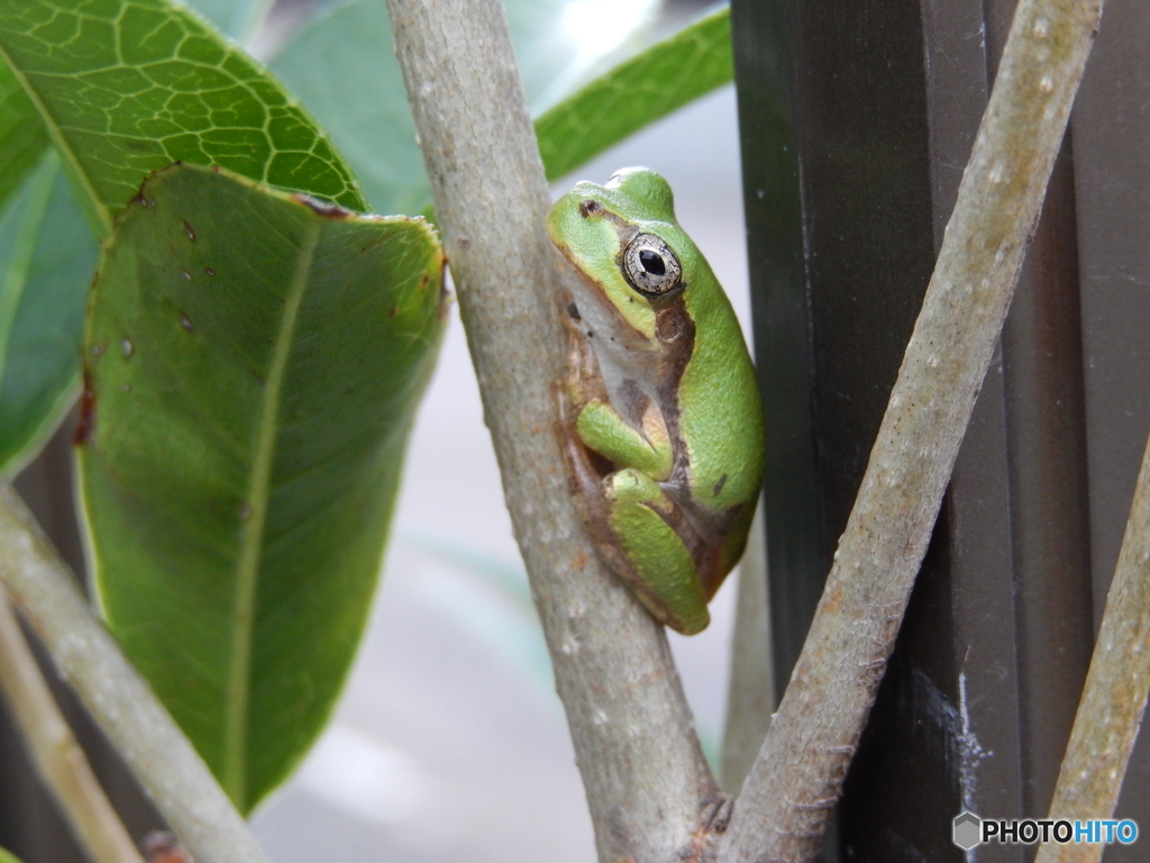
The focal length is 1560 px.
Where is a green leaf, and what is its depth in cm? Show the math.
Pixel: (247, 446)
Opposite edges: (238, 806), (266, 189)
Apparent size = √((266 − 238)² + (806 − 189)²) = 618 px
True size ≈ 4.0 cm
Distance = focal length × true size / apparent size = 1560 × 4.0 / 618 = 10.1 cm
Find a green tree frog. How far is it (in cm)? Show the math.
Pixel: (655, 396)
Opposite edges: (620, 172), (692, 630)
Apparent size = √((692 − 620)² + (630 − 172)²) = 464 px
True size ≈ 3.6 cm
Distance = focal length × true size / apparent size = 1560 × 3.6 / 464 = 12.1 cm
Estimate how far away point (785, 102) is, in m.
0.10
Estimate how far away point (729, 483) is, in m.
0.12
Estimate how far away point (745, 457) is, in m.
0.12
